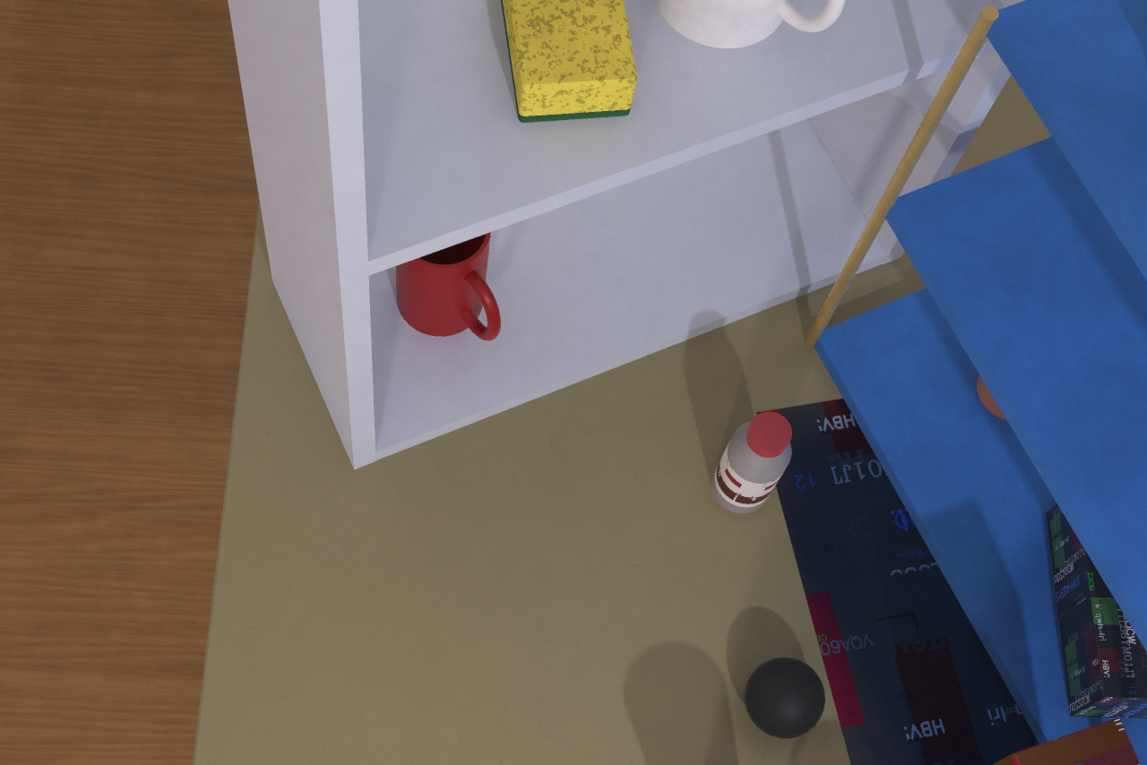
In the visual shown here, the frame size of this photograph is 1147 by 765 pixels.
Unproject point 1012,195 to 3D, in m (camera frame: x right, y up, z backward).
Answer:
(0.297, 0.126, -1.113)

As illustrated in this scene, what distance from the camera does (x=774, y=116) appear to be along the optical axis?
1003mm

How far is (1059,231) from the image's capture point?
1105 mm

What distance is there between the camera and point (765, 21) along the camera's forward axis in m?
1.003

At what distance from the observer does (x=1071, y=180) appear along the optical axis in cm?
112.2

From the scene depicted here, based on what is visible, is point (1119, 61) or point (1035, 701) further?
point (1035, 701)

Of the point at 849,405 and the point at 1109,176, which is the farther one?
the point at 849,405

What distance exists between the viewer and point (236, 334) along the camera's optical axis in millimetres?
2285

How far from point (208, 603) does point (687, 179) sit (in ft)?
3.533

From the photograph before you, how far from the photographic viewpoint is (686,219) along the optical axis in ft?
4.333

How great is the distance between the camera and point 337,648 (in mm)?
1174

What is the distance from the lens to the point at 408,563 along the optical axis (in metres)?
1.204

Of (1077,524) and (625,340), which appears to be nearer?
(1077,524)

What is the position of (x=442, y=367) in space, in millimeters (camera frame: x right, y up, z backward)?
(-100, 11, -1249)

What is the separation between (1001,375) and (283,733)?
1.790 ft

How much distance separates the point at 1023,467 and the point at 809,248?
240mm

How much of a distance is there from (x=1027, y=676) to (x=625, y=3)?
1.865 feet
